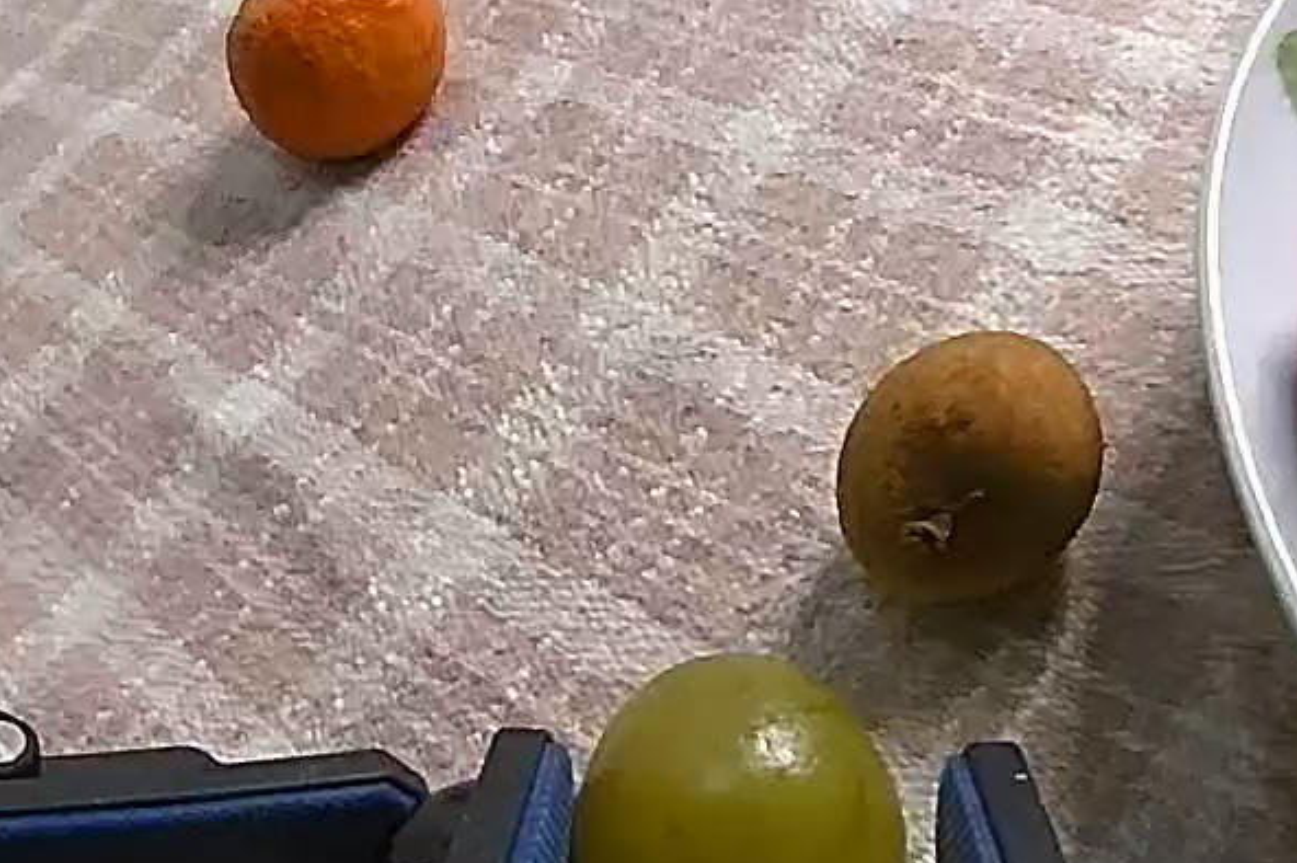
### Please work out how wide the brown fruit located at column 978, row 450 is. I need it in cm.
My estimate is 2.8 cm.

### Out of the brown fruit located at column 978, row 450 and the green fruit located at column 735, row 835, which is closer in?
That would be the green fruit.

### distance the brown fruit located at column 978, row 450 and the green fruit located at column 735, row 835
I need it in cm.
Somewhere around 4.6 cm.

